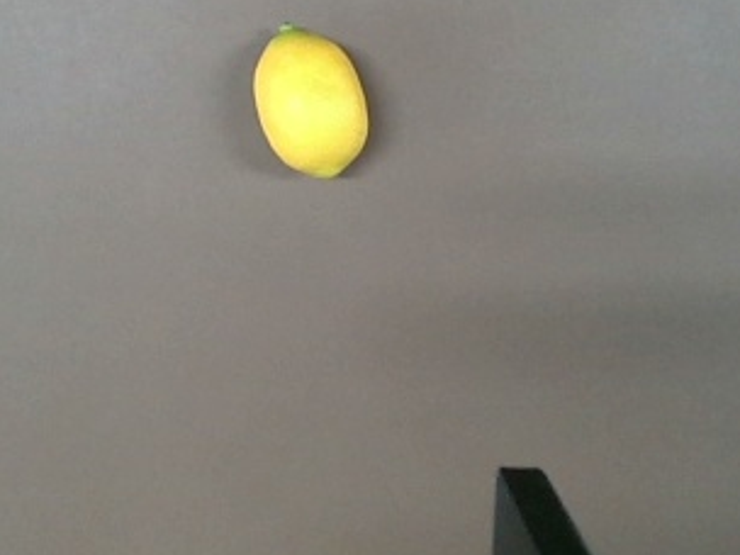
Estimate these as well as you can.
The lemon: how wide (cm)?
6.1 centimeters
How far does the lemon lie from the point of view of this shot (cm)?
53.0 centimeters
